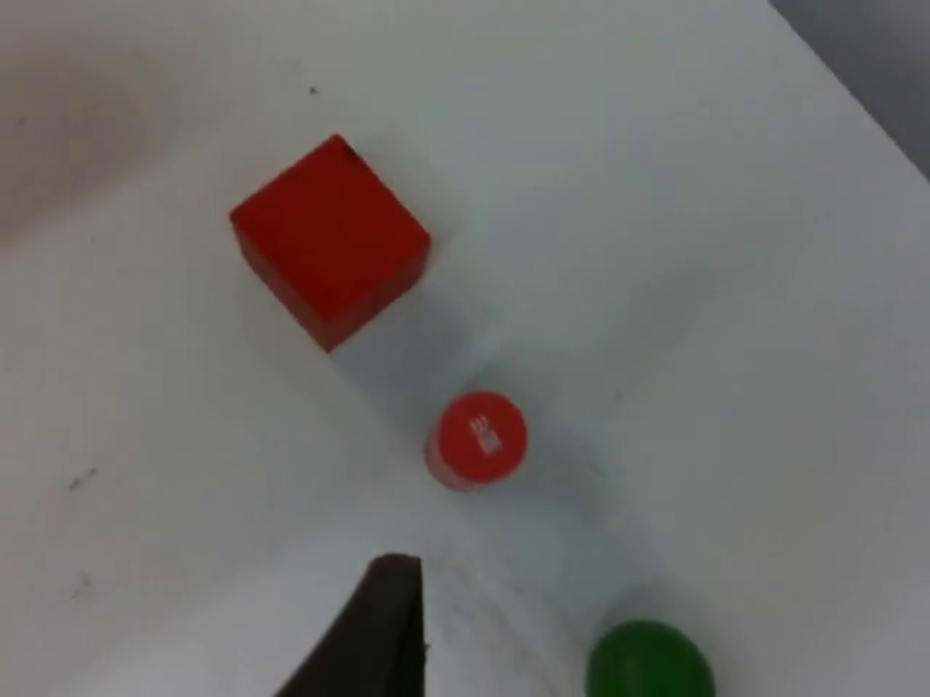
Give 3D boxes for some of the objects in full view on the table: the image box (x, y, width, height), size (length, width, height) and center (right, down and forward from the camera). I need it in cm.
red cube: [231, 135, 199, 216]; [5.3, 5.1, 4.9]; [-4.9, -3.3, 32.5] cm

